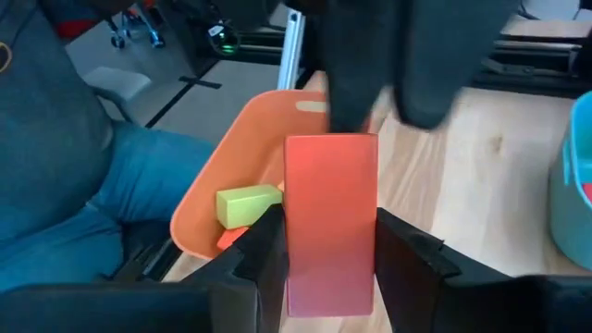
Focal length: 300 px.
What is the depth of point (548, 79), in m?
0.360
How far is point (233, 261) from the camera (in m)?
0.066
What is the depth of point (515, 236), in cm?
26.5
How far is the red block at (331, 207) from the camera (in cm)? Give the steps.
Real span ≈ 6.0 cm
Edge pixels: (331, 134), (331, 315)
Apparent span = 315 − 134 = 181 px
Distance from the camera = focal length × real span ÷ apparent span = 300 × 6.0 ÷ 181 = 9.9 cm
